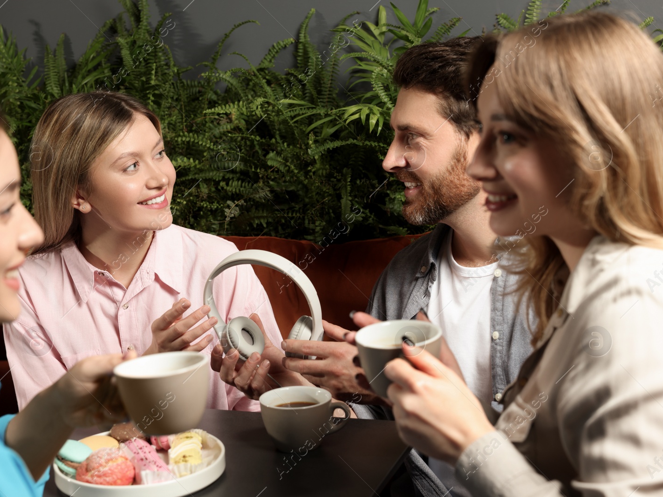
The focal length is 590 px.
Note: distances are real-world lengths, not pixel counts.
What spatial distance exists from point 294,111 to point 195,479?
214cm

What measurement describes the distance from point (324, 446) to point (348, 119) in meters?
1.71

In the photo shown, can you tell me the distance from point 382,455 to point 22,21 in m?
3.78

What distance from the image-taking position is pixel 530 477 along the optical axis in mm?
893

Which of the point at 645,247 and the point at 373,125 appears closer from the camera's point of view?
the point at 645,247

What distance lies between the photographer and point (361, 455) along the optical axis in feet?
4.14

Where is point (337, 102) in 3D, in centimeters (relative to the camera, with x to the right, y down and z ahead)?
(3, -76, 309)

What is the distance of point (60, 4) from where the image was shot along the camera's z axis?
12.2 ft

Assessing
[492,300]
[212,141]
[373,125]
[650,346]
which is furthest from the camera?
[212,141]

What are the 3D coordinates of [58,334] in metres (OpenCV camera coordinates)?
(-0.90, 0.28, 1.94)

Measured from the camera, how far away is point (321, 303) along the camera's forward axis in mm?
2568

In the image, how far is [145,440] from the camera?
1296mm

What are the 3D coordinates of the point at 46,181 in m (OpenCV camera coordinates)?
(-0.98, -0.23, 2.02)

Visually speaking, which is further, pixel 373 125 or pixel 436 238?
pixel 373 125

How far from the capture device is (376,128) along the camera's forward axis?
9.20 ft

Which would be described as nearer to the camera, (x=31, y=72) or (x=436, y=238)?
(x=436, y=238)

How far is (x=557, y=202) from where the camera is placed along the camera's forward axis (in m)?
0.93

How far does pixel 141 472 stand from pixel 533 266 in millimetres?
866

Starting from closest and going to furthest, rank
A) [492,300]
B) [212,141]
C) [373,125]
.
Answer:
[492,300] < [373,125] < [212,141]

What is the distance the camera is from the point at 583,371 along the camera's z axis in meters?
0.86

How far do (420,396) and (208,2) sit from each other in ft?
10.5

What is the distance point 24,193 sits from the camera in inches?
124

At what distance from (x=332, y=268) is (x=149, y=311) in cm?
85
